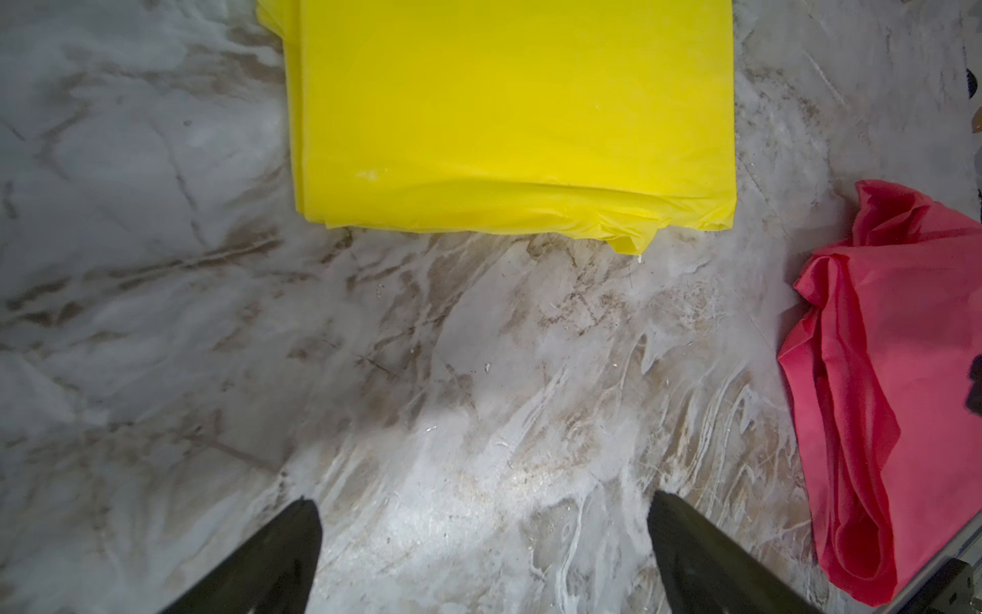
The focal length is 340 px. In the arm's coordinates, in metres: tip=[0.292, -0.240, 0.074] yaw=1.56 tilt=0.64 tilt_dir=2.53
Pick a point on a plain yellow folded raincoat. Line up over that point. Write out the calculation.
Plain yellow folded raincoat: at (510, 117)
Where the gripper would land: (432, 446)
Offset right in the picture ≈ 0.030 m
Offset up in the picture ≈ 0.134 m
Picture right, in the arm's axes = (cos(yaw), sin(yaw)) = (cos(1.56), sin(1.56)) = (0.011, 1.000)
Picture up, in the arm's axes = (-sin(yaw), cos(yaw)) = (-1.000, 0.011)
Move = offset right × picture right + offset up × picture up = 0.030 × (0.011, 1.000) + 0.134 × (-1.000, 0.011) = (-0.134, 0.031) m
Target = tip + move = (0.292, -0.240) + (-0.134, 0.031) = (0.158, -0.209) m
Distance to move = √((-0.134)² + 0.031²) = 0.138 m
Lined up before the move (within 0.02 m)? 0.138 ≥ 0.02, so no
